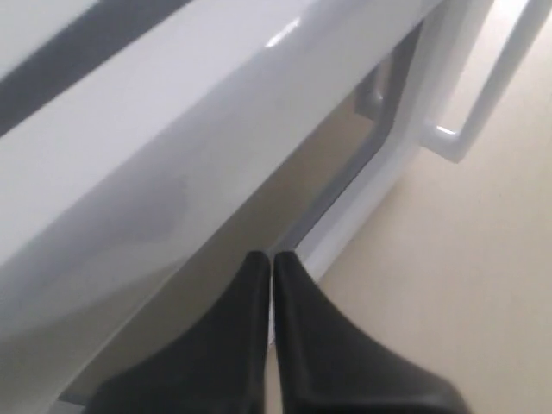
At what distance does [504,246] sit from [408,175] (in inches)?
3.65

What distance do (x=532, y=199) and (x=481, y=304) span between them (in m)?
0.106

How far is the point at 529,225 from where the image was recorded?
0.340 meters

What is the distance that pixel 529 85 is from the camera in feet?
1.368

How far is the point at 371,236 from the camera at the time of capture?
1.135 feet

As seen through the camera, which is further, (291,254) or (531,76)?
(531,76)

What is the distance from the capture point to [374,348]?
6.7 centimetres

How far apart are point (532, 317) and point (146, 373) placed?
32.1 cm

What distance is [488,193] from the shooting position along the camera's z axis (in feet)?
1.175

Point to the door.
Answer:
[216, 129]

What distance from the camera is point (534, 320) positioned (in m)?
0.302

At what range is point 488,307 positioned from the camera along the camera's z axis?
1.014 ft

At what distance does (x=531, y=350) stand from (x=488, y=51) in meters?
0.300

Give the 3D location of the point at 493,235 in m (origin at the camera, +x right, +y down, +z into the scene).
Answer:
(0.173, 0.037, 0.338)

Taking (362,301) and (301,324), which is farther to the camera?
(362,301)

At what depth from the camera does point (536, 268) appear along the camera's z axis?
1.053 ft

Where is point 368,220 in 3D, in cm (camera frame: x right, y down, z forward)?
(7.8, 2.7, 35.3)

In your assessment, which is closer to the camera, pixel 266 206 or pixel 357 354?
pixel 357 354
